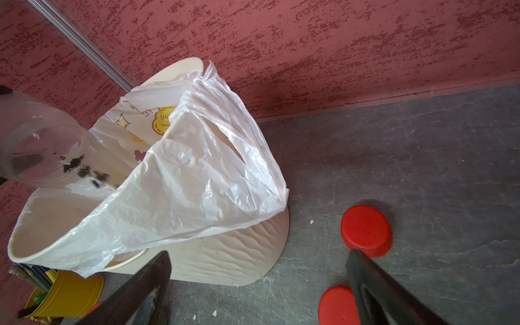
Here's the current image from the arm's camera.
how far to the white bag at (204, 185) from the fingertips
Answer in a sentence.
The straight-line distance between the gripper tips and the white bag at (204, 185) is 3.2 in.
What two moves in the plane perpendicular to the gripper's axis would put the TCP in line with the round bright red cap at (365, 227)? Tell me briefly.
Shift 6.4 in to the right and 4.7 in down.
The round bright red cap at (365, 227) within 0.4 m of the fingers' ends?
yes
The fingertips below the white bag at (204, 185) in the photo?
Yes.
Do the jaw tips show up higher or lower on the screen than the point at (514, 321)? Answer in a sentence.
The jaw tips are higher in the frame.
